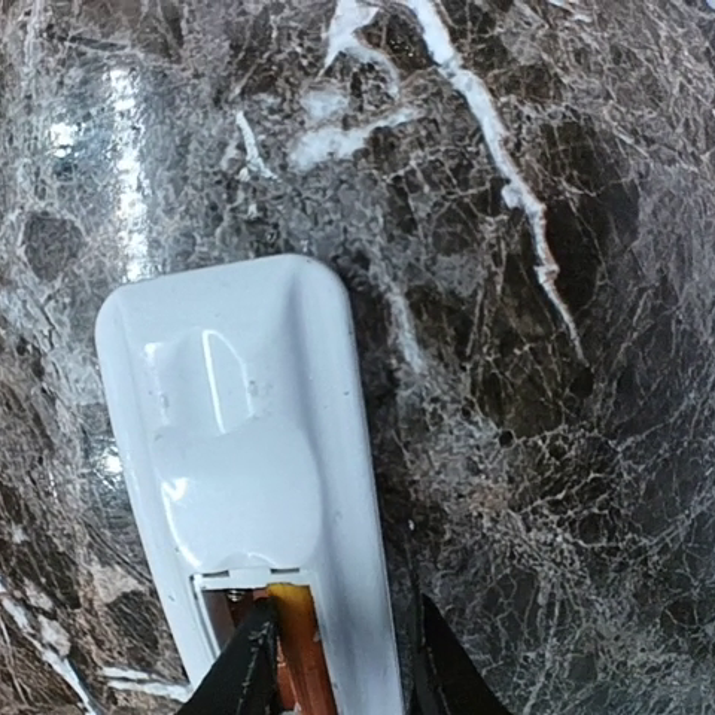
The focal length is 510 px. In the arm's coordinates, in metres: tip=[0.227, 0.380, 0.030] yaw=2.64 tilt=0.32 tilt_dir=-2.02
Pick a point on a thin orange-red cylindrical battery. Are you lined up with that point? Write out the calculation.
Thin orange-red cylindrical battery: at (297, 642)
Where the gripper would land: (342, 617)
Error right in the picture ≈ -0.008 m
Error up in the picture ≈ -0.001 m
Picture right, in the arm's axes = (cos(yaw), sin(yaw)) = (cos(2.64), sin(2.64)) = (-0.877, 0.481)
Picture up, in the arm's axes = (-sin(yaw), cos(yaw)) = (-0.481, -0.877)
Move = error right * picture right + error up * picture up = -0.008 * (-0.877, 0.481) + (-0.001) * (-0.481, -0.877) = (0.007, -0.003) m
Target = tip + move = (0.227, 0.380) + (0.007, -0.003) = (0.234, 0.377) m
Distance to move = sqrt(0.007^2 + (-0.003)^2) = 0.008 m
Lined up (within 0.02 m)? 0.008 < 0.02, so yes
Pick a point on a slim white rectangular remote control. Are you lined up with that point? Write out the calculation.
Slim white rectangular remote control: at (252, 449)
Where the gripper would land: (342, 617)
Error right in the picture ≈ -0.015 m
Error up in the picture ≈ 0.037 m
Picture right, in the arm's axes = (cos(yaw), sin(yaw)) = (cos(2.64), sin(2.64)) = (-0.877, 0.481)
Picture up, in the arm's axes = (-sin(yaw), cos(yaw)) = (-0.481, -0.877)
Move = error right * picture right + error up * picture up = -0.015 * (-0.877, 0.481) + 0.037 * (-0.481, -0.877) = (-0.005, -0.040) m
Target = tip + move = (0.227, 0.380) + (-0.005, -0.040) = (0.222, 0.340) m
Distance to move = sqrt((-0.005)^2 + (-0.040)^2) = 0.040 m
Lined up (within 0.02 m)? 0.040 >= 0.02, so no
